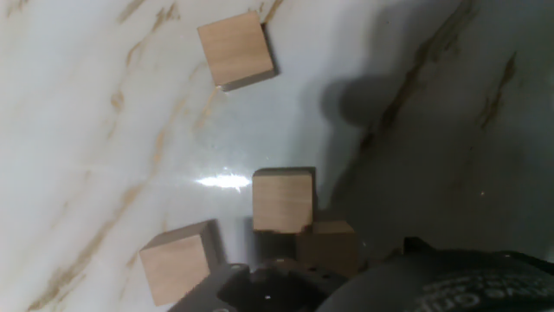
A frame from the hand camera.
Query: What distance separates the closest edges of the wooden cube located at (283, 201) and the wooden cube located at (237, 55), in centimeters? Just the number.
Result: 4.4
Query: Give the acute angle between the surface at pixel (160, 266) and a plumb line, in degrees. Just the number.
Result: 87
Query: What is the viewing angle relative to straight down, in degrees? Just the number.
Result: 3
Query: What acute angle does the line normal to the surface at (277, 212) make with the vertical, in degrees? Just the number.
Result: 4
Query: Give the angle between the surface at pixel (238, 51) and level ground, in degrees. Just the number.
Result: 2
